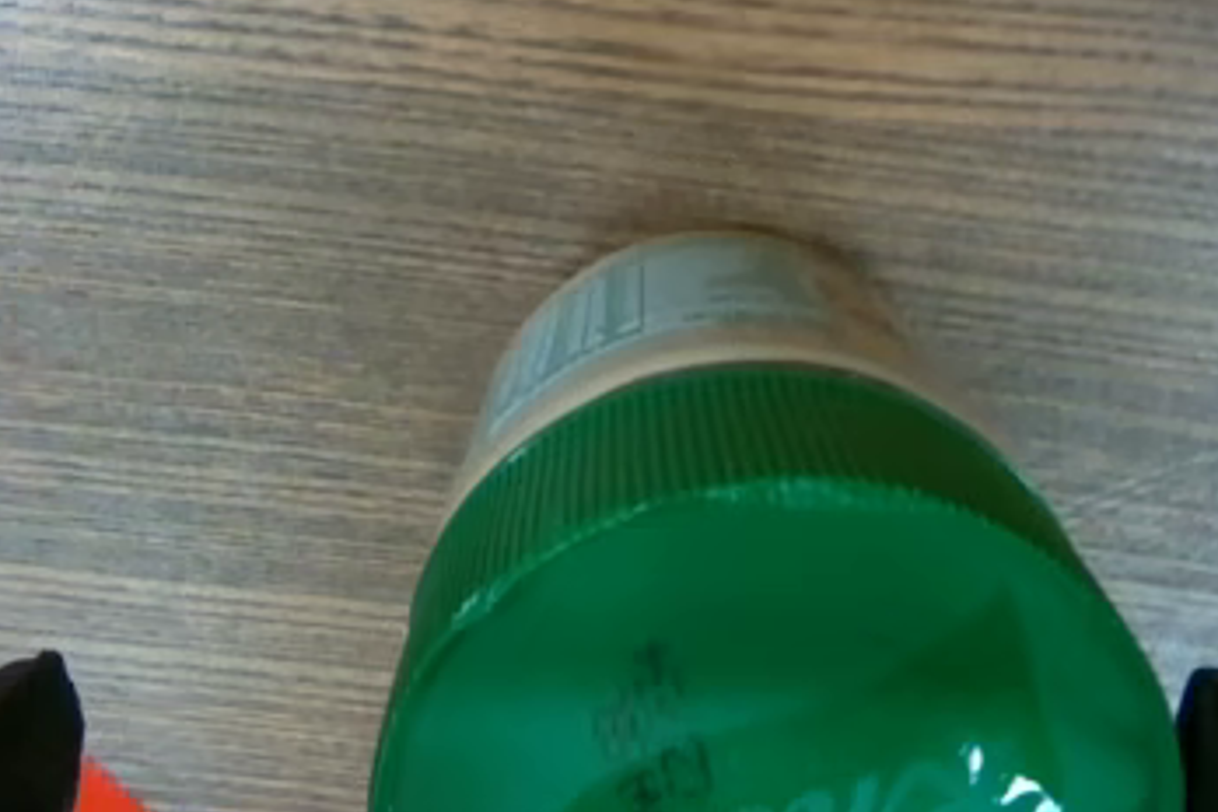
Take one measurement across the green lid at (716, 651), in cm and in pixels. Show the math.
Actual size ≈ 5.5 cm
Edge pixels: (407, 651), (1139, 651)
Size in the image = 1139 − 407 = 732 px
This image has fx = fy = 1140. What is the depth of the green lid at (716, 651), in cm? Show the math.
Depth = focal length × actual size ÷ size in the image = 1140 × 5.5 ÷ 732 = 8.6 cm
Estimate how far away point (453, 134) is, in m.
0.159
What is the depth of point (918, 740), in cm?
8.4
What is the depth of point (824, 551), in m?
0.081
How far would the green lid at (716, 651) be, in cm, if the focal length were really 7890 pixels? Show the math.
Depth = focal length × actual size ÷ size in the image = 7890 × 5.5 ÷ 732 = 59.3 cm
